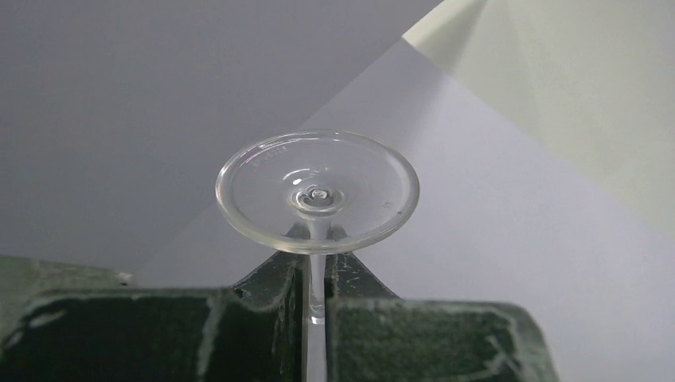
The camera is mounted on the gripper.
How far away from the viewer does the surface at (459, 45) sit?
Approx. 87.1 cm.
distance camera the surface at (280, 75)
Approx. 69.3 cm.
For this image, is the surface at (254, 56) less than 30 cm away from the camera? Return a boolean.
False
